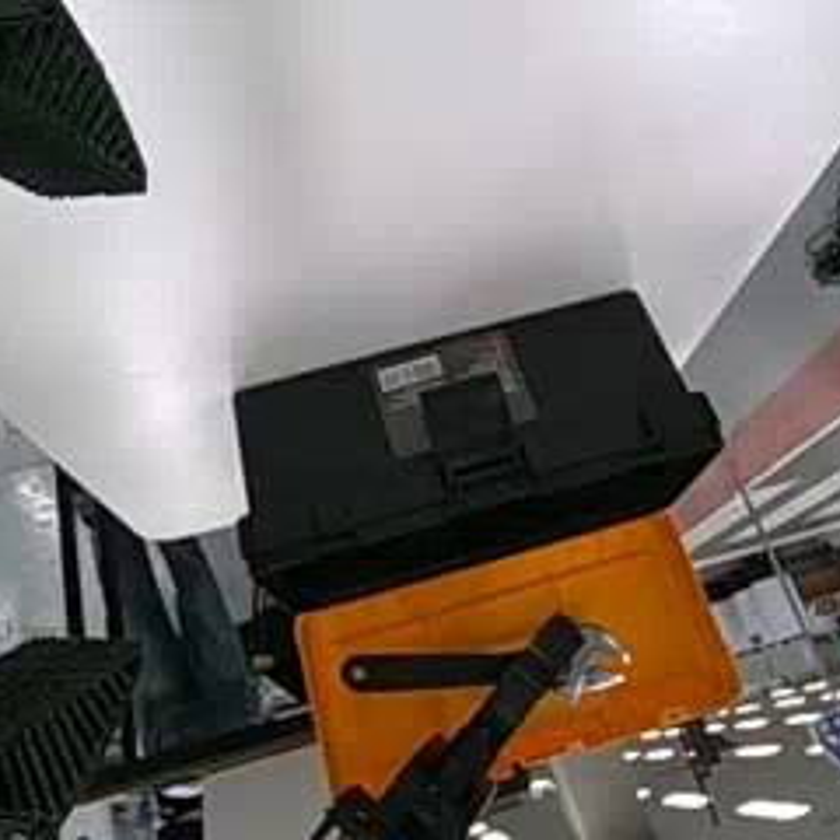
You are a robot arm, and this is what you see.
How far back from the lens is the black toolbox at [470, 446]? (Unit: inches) 21.2 inches
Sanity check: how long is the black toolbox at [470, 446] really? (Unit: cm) 32.8 centimetres
